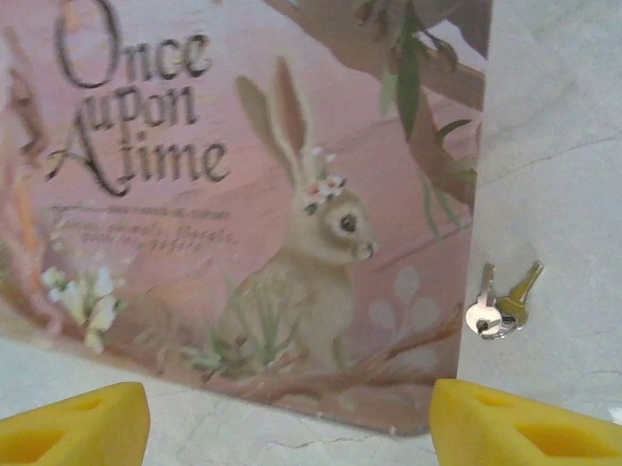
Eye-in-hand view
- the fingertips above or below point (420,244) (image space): below
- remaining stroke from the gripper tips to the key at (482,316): 7.7 centimeters
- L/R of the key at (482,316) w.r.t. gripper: right
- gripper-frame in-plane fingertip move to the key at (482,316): 8.5 centimeters to the right, then 3.2 centimeters down
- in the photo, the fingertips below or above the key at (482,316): below
